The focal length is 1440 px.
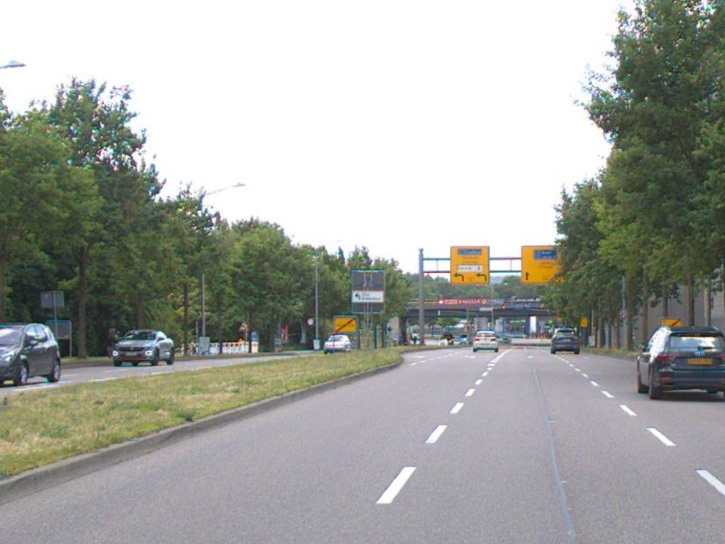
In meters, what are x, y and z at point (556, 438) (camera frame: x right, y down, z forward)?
(2.51, 2.06, 18.53)

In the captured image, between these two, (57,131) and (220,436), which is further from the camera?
(57,131)

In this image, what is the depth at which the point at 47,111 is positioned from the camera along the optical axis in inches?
2266

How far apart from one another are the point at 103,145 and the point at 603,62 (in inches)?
1140

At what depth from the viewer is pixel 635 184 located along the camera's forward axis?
43417 millimetres

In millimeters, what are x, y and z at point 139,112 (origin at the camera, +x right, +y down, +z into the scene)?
(-9957, -6853, 67365)

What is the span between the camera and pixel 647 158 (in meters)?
40.7

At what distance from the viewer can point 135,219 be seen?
64794 mm

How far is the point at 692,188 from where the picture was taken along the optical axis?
136 feet

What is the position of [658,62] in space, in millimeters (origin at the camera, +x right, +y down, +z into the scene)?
(8527, -5779, 41126)

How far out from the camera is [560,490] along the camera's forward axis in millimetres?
12795

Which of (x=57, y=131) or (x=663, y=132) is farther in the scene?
(x=57, y=131)

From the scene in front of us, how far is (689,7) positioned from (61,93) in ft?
104

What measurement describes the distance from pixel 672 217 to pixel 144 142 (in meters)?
32.4

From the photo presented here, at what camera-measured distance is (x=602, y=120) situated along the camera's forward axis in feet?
140

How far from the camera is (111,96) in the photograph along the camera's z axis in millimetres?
66457

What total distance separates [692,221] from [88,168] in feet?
102

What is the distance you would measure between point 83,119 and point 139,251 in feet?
35.5

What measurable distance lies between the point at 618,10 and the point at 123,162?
3201 cm

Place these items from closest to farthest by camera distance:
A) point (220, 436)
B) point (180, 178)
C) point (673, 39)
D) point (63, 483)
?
point (63, 483)
point (220, 436)
point (673, 39)
point (180, 178)

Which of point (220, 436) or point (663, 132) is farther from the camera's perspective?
point (663, 132)

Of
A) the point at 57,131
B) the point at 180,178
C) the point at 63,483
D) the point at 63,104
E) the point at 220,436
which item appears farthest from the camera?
the point at 180,178

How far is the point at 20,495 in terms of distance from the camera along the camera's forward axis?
40.5ft
